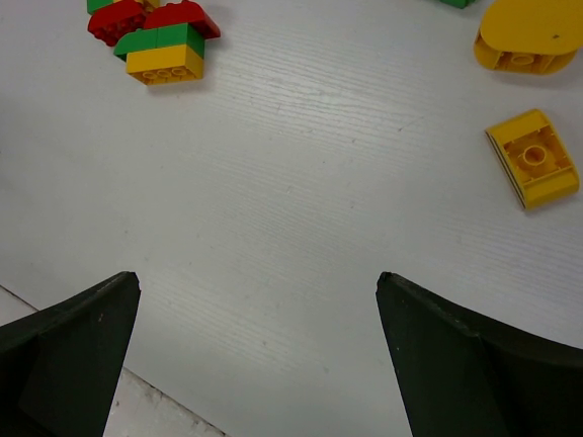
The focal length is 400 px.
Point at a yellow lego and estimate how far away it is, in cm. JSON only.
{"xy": [532, 153], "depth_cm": 25.9}
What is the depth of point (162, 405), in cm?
36.6
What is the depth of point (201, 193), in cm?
36.3
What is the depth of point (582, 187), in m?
0.259
